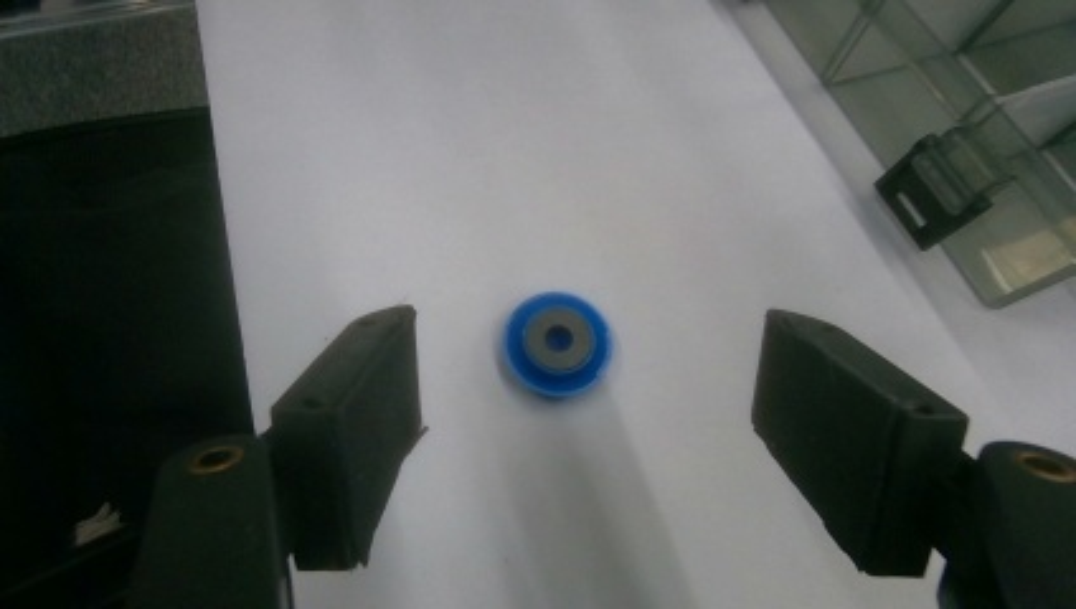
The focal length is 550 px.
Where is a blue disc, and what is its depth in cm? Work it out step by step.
Position in the image: (559, 346)
Endpoints: (508, 320), (601, 367)
Span in the image = sqrt((601 - 508)^2 + (367 - 320)^2) = 104 px
Real span ≈ 2.8 cm
Distance from the camera = focal length * real span / span in the image = 550 * 2.8 / 104 = 14.8 cm
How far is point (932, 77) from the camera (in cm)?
15.6
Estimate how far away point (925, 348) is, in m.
0.16
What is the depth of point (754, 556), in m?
0.14
